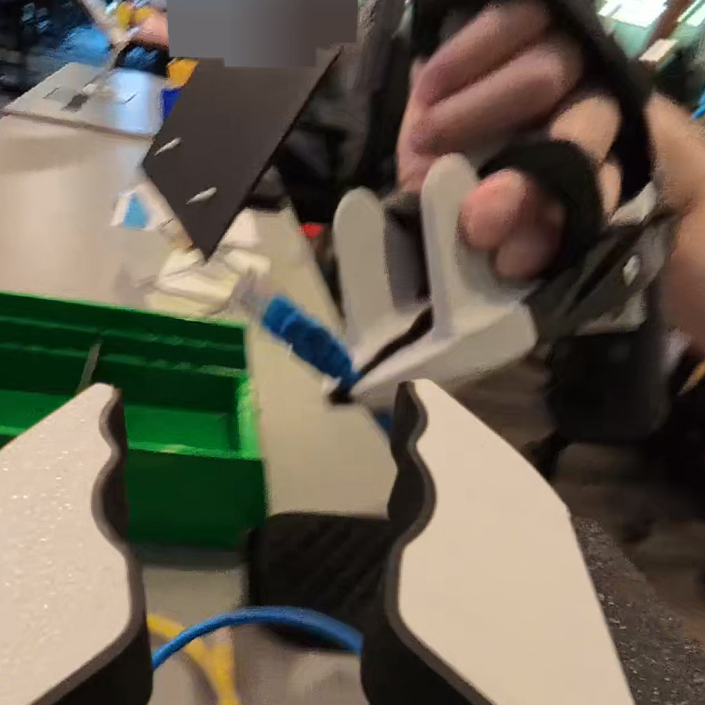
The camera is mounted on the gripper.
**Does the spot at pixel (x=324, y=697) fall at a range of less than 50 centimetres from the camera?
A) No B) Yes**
B

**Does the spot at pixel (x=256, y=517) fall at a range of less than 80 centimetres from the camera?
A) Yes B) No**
A

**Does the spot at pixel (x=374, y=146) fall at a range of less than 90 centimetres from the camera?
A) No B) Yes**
A

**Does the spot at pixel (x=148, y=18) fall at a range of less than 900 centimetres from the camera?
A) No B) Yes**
B

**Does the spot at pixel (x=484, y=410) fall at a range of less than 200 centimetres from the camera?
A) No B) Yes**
A

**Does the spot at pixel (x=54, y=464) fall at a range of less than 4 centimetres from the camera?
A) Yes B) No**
B

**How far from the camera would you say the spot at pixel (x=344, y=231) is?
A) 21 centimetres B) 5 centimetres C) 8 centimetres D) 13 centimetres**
A

